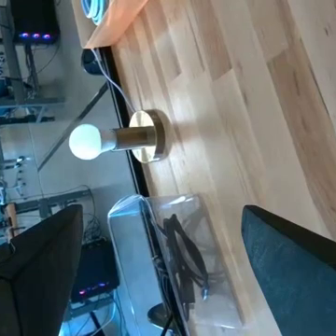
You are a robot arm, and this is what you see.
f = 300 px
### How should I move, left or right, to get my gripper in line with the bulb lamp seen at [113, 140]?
left

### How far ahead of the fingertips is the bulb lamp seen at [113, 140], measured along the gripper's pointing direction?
15.9 inches

